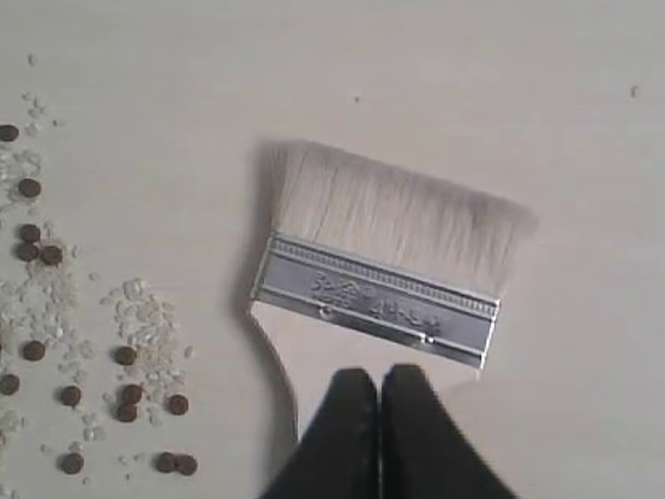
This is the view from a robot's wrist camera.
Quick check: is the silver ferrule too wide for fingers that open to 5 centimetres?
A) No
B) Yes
A) No

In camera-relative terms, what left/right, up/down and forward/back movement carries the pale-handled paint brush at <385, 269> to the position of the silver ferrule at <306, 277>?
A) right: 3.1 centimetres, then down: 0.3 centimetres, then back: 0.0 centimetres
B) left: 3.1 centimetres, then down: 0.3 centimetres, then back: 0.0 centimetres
B) left: 3.1 centimetres, then down: 0.3 centimetres, then back: 0.0 centimetres

